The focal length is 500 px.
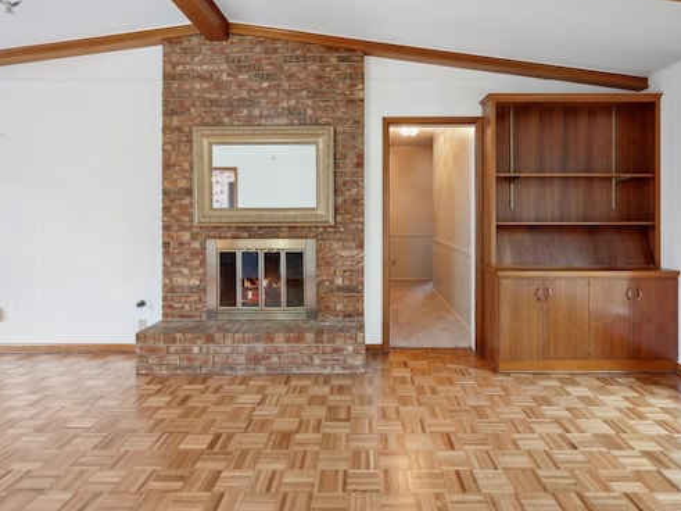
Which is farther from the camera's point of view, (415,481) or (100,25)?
(100,25)

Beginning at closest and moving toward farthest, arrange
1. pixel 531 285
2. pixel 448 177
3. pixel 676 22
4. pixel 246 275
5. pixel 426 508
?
pixel 426 508, pixel 676 22, pixel 531 285, pixel 246 275, pixel 448 177

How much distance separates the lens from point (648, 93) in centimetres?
402

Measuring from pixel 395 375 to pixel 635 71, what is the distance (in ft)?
10.7

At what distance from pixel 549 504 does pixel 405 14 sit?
3175mm

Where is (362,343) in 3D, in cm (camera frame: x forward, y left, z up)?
(404, -18, -71)

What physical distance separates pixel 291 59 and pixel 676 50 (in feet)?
10.0

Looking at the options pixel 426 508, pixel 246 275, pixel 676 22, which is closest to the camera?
pixel 426 508

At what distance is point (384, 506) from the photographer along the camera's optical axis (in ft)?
6.98

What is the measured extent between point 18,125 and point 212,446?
3.80 meters

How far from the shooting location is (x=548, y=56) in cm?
394

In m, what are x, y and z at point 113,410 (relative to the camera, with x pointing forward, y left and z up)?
(3.30, 1.45, -0.98)

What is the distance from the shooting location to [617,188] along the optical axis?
4.29 metres

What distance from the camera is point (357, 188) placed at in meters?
4.50

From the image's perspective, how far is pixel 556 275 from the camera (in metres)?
3.82

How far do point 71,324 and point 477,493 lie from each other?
4.08m

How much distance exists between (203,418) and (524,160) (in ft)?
10.9

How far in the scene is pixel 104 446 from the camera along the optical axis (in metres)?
2.77

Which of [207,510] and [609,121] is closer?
[207,510]

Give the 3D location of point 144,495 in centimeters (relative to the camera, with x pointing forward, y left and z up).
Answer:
(227, 85, -105)

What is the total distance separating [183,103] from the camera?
4532 mm

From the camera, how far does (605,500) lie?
212 centimetres

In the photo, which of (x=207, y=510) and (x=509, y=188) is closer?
(x=207, y=510)
